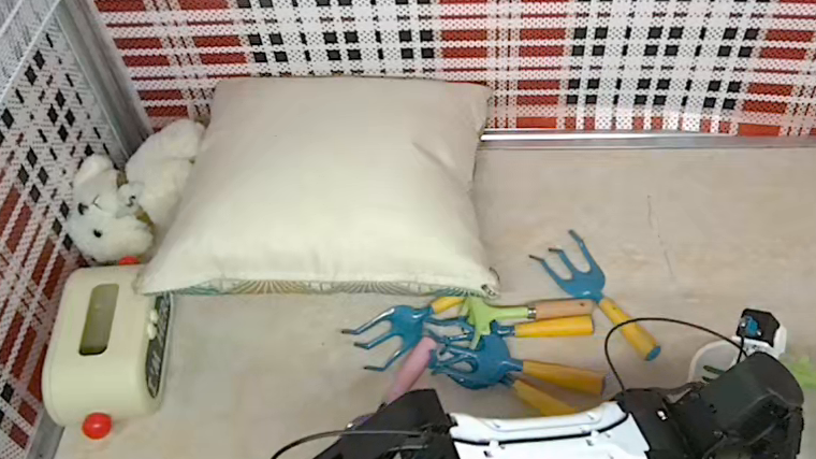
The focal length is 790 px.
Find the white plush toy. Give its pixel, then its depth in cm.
(115, 205), 105.3 cm
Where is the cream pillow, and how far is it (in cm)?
(330, 185), 102.0 cm
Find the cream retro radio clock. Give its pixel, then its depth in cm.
(106, 344), 89.9 cm
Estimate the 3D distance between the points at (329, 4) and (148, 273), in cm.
43.9
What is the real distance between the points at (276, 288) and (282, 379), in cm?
11.3
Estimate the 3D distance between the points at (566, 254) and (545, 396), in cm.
22.9
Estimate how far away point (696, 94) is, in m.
1.249
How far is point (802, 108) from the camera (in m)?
1.242
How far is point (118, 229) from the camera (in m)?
1.061
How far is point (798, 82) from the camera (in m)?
1.215
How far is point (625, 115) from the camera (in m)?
1.285
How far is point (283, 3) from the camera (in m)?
1.101
